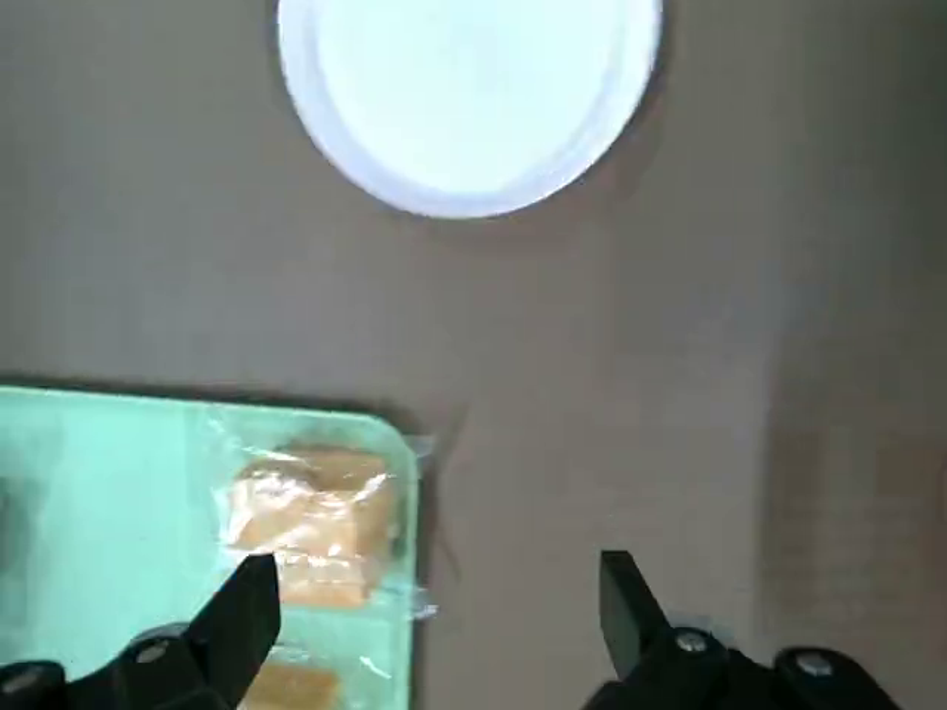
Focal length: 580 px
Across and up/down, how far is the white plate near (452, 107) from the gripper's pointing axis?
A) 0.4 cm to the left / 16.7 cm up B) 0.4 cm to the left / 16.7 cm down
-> A
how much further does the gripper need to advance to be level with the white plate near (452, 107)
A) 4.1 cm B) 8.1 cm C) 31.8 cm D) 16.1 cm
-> D
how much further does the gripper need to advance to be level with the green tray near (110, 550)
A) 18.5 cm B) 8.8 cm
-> A
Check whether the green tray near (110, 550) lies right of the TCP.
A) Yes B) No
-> B
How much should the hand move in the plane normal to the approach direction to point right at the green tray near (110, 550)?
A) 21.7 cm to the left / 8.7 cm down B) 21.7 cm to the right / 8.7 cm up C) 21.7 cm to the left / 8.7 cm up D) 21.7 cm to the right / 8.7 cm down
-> A
